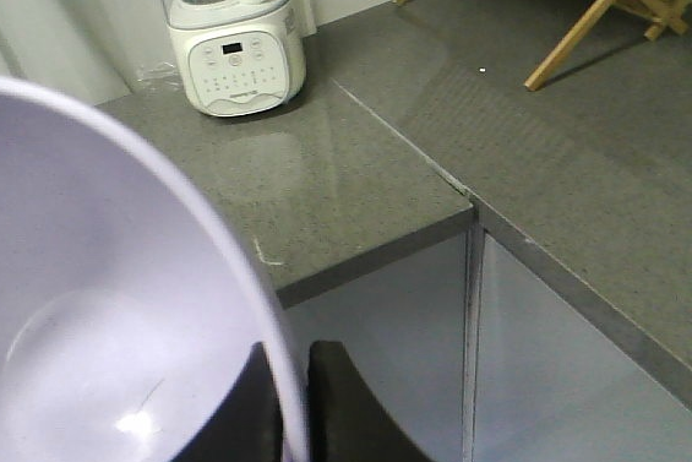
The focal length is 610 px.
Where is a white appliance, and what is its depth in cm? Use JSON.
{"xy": [230, 14], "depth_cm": 90.4}
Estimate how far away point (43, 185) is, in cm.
15.0
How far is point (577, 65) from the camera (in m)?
0.937
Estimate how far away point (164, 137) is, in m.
1.004
